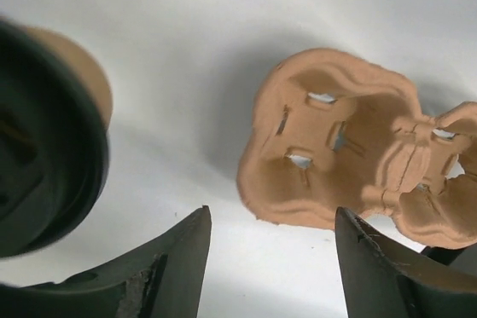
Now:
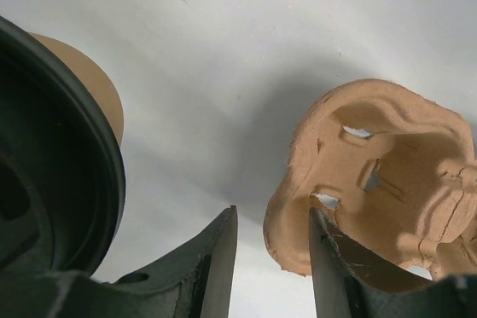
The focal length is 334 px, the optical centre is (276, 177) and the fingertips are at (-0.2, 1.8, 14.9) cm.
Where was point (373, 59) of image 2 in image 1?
[330, 29]
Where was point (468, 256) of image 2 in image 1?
[432, 206]
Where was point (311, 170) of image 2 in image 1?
[272, 131]
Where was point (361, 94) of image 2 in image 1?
[310, 62]
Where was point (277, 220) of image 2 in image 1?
[247, 176]
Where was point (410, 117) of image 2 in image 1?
[357, 80]
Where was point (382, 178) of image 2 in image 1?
[347, 138]
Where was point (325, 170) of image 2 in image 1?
[295, 134]
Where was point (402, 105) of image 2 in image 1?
[348, 69]
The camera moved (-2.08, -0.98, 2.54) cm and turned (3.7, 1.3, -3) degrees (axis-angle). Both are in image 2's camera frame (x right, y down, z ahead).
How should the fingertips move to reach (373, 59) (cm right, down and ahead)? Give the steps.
Same point in image 1: (330, 29)
Lens distortion: small
Corrected for the turn = (330, 29) rotated by (-3.7, -1.3, 3) degrees = (328, 57)
Parallax in x = 328 - 373 = -45 px
Pixels from centre = 328 - 276 = 52 px
Depth = (focal length * move right - pixels from centre * move ahead) / parallax = (334 * (-2.08) - 52 * 2.54) / (-45) = (-694.72 - 132.08) / (-45) = -826.8 / (-45) = 18.4 cm
Right of the camera = (x - centre x) * depth / focal length = (373 - 276) * 18.4 / 334 = 5.3 cm
Down from the camera = (y - centre y) * depth / focal length = (59 - 177) * 18.4 / 334 = -6.5 cm
From the fingertips = (right, down, depth) - fingertips = (5.3, -6.5, 18.4) - (-0.2, 1.8, 14.9) = (5.5, -8.3, 3.5) cm
Between the fingers? no
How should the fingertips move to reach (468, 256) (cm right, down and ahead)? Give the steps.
Same point in image 1: (432, 206)
Lens distortion: small
Corrected for the turn = (432, 206) rotated by (-3.7, -1.3, 3) degrees = (422, 235)
Parallax in x = 422 - 468 = -46 px
Pixels from centre = 422 - 276 = 146 px
Depth = (focal length * move right - pixels from centre * move ahead) / parallax = (334 * (-2.08) - 146 * 2.54) / (-46) = (-694.72 - 370.84) / (-46) = -1065.56 / (-46) = 23.2 cm
Right of the camera = (x - centre x) * depth / focal length = (468 - 276) * 23.2 / 334 = 13.3 cm
Down from the camera = (y - centre y) * depth / focal length = (256 - 177) * 23.2 / 334 = 5.5 cm
From the fingertips = (right, down, depth) - fingertips = (13.3, 5.5, 23.2) - (-0.2, 1.8, 14.9) = (13.5, 3.7, 8.3) cm
Between the fingers? no
